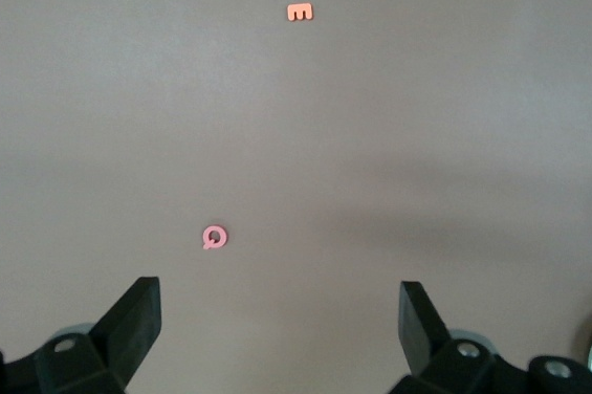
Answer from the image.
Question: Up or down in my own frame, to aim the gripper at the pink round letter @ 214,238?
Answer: Move down.

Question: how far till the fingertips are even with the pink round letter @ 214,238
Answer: Looks like 0.402 m.

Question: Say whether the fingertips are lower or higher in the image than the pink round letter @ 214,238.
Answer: In the image, the fingertips appear lower than the pink round letter @ 214,238.

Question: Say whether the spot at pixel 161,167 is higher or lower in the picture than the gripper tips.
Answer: The spot at pixel 161,167 is higher in the picture.

